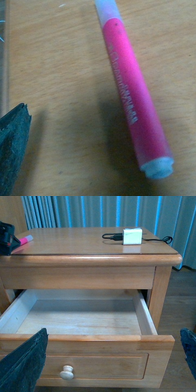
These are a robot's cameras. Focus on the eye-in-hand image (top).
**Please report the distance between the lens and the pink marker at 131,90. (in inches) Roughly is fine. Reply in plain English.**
About 5 in from the camera.

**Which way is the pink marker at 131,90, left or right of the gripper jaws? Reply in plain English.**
Right, I think.

